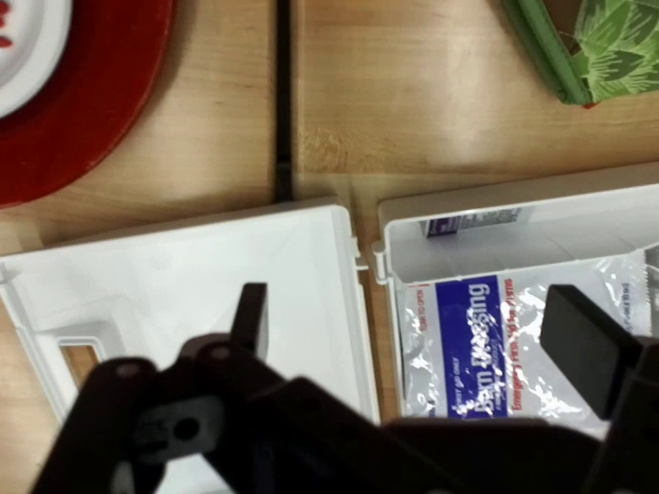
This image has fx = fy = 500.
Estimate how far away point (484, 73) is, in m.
0.277
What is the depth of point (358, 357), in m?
0.346
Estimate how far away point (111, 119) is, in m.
0.257
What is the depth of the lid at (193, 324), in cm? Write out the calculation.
True span ≈ 21.4 cm
Edges: (22, 342), (363, 308)
Span in pixels = √((363 − 22)² + (342 − 308)²) = 343 px
Distance from the camera = focal length × true span / span in pixels = 500 × 21.4 / 343 = 31.2 cm
